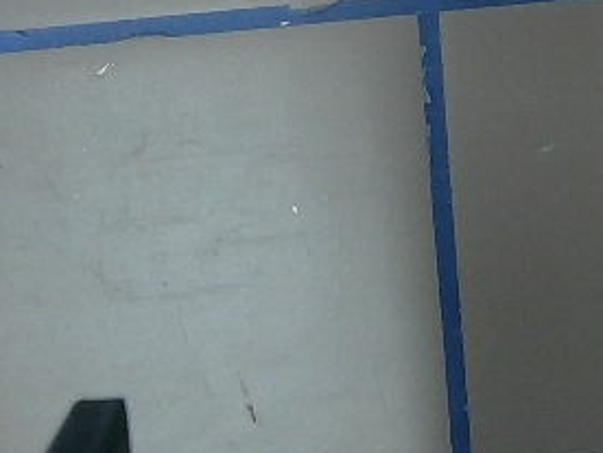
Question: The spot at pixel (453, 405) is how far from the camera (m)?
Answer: 0.514 metres

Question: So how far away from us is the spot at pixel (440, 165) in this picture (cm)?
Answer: 48.5 centimetres

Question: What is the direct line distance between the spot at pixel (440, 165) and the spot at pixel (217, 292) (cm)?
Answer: 12.5 centimetres

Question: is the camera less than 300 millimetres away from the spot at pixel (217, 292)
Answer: No

